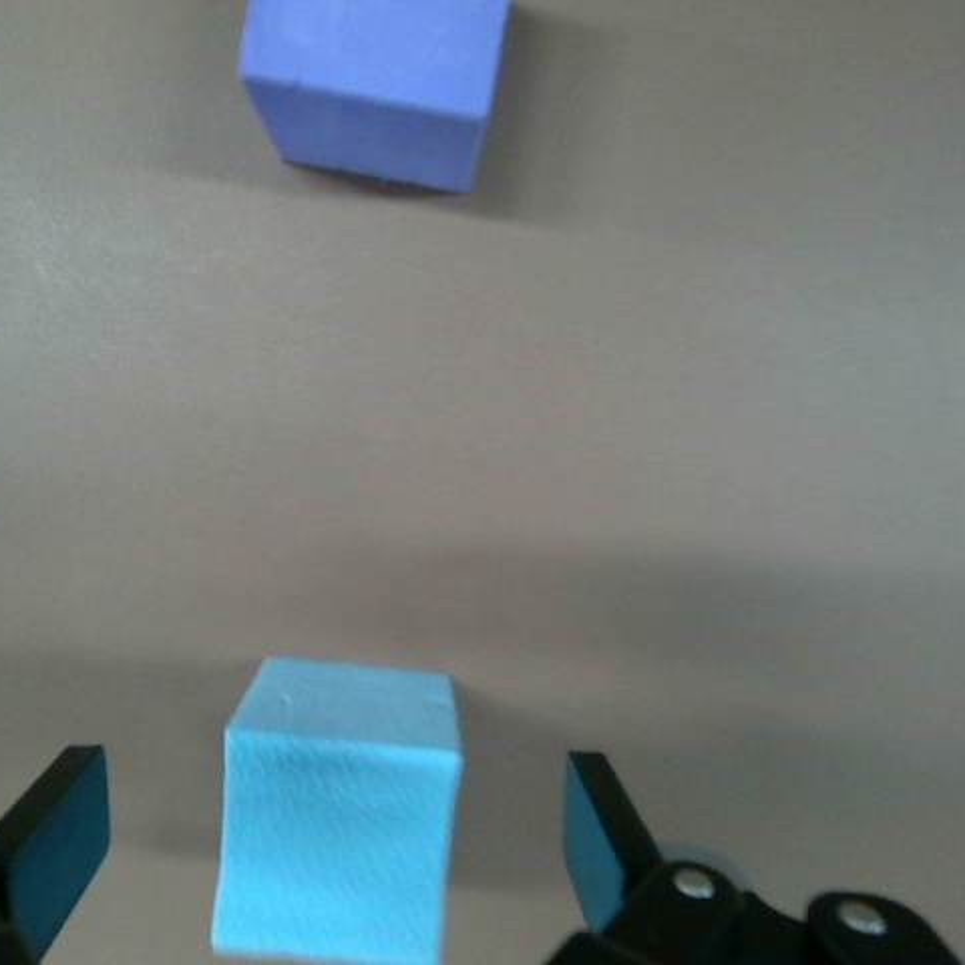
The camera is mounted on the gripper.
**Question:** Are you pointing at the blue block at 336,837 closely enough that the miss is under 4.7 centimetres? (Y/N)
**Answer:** Y.

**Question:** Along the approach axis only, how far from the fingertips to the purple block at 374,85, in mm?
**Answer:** 33

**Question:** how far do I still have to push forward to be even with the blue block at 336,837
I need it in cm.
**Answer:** 2.7

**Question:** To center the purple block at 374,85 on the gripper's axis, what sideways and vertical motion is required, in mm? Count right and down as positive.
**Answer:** 6, -150

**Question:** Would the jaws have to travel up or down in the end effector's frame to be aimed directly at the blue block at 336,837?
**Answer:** down

